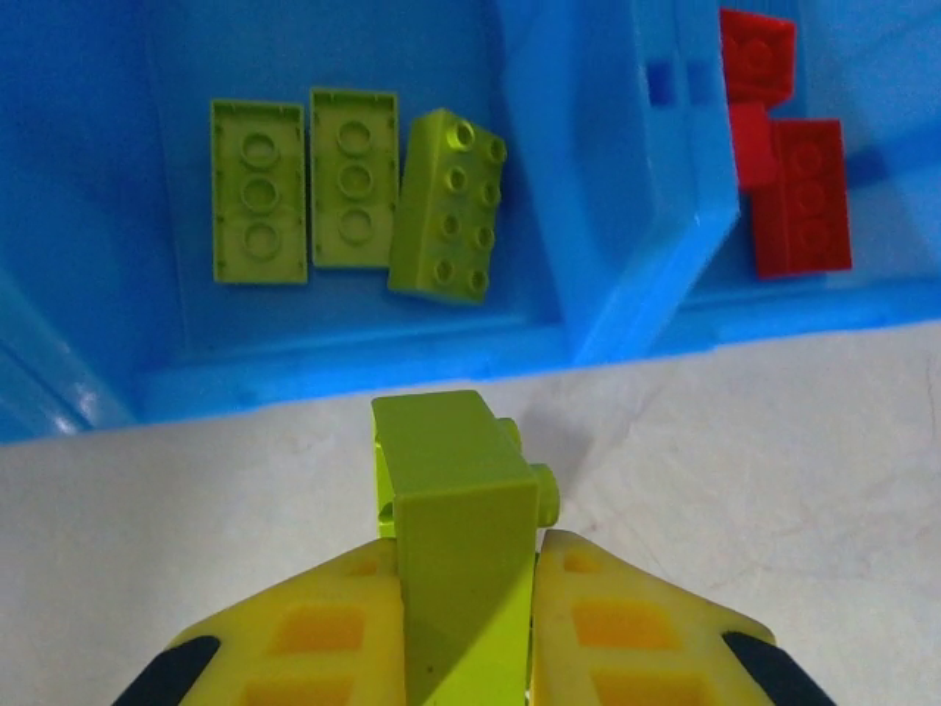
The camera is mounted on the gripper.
Which of the red lego at (802, 212) or the green brick at (355, 124) would come nearer the other if slid rightward in the camera's view?
=> the green brick
An arrow drawn on the photo from the lime-green lego at (259, 190) to the red lego at (802, 212) points which way horizontally, right or left?
=> right
If you cropped rows off the top of the photo one at a time, which of the lime-green brick at (465, 503) or the lime-green lego at (259, 190) would disappear first?
=> the lime-green lego
Nudge the lime-green lego at (259, 190) a little rightward in the picture: are the lime-green brick at (465, 503) and the lime-green lego at (259, 190) then further apart or closer together?
=> closer together
In a depth map where nearer surfaces are rendered brighter, which of the lime-green brick at (465, 503) or the lime-green lego at (259, 190) would appear darker?
=> the lime-green lego
